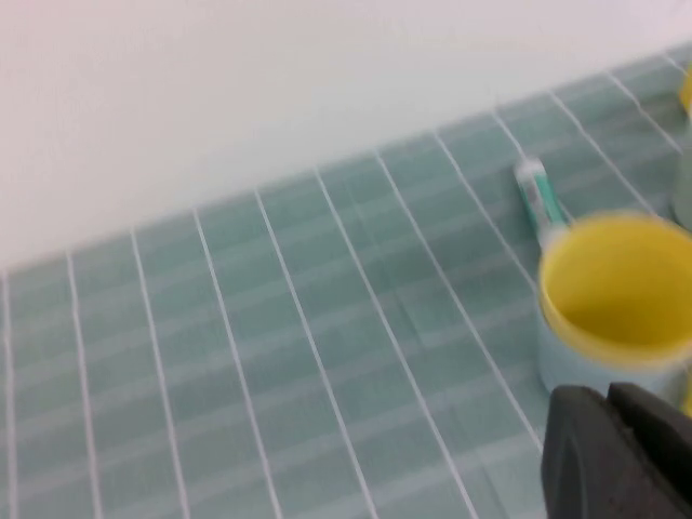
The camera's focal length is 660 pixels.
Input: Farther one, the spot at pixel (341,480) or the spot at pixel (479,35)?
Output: The spot at pixel (479,35).
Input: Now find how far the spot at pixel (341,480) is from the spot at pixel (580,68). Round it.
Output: 15 inches.
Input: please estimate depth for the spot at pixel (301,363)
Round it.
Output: 17 inches.
